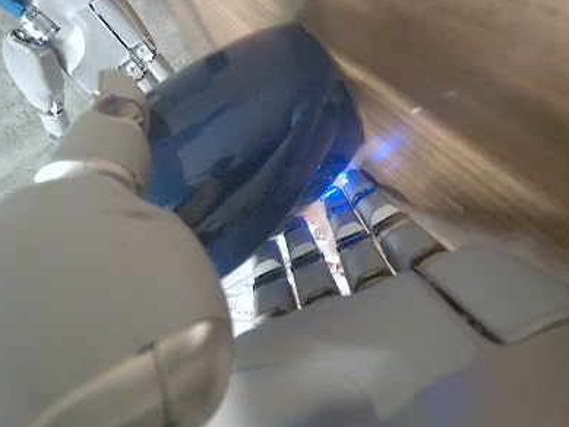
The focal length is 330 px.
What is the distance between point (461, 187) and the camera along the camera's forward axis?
10.1cm

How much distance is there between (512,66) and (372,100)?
2.47 inches

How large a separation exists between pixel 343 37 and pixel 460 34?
0.05 metres

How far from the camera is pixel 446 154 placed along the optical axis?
0.320ft

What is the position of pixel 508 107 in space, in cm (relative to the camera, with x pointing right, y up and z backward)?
(4.8, 2.1, -6.7)

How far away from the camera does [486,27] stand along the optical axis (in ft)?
0.20

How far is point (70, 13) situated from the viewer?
1.031 feet

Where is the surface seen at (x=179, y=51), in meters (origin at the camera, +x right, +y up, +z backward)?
(-0.252, 0.363, -0.834)

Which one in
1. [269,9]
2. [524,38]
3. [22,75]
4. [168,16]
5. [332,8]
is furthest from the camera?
[168,16]

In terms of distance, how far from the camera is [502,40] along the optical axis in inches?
2.35

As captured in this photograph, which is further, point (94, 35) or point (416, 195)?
point (94, 35)

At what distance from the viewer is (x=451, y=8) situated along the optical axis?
66 mm

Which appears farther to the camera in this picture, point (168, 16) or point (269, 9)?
point (168, 16)

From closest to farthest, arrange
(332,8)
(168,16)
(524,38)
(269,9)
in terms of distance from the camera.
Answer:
(524,38), (332,8), (269,9), (168,16)

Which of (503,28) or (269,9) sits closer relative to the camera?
(503,28)

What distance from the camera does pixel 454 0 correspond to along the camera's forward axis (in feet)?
0.21

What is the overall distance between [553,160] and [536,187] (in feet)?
0.03

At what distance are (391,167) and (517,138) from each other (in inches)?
2.83

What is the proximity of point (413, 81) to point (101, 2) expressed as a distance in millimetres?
331

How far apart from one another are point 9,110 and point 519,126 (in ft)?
3.10

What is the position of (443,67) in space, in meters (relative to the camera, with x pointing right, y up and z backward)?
(0.040, 0.033, -0.078)

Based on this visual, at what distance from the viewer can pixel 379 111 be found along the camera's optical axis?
122mm

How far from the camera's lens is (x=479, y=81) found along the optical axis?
7.0cm
